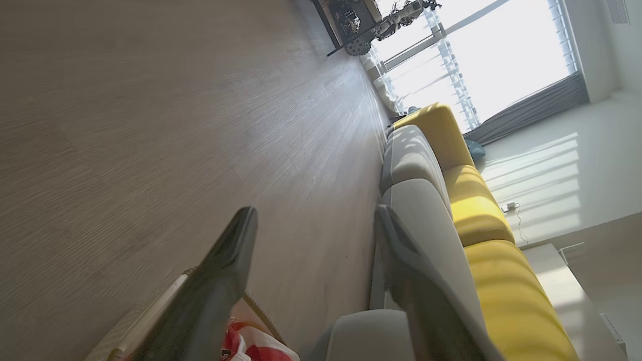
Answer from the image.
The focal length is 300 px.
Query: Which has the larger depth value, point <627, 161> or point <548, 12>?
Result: Point <548, 12>.
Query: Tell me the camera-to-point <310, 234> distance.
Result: Approximately 3.4 feet.
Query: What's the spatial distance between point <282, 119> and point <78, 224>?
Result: Approximately 2.8 feet.
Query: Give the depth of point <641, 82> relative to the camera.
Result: Approximately 9.6 feet.
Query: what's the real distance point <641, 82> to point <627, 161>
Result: Approximately 4.6 feet.
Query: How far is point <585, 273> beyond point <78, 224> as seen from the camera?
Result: Approximately 5.1 feet.
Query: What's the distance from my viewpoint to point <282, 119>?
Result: Approximately 3.9 feet.
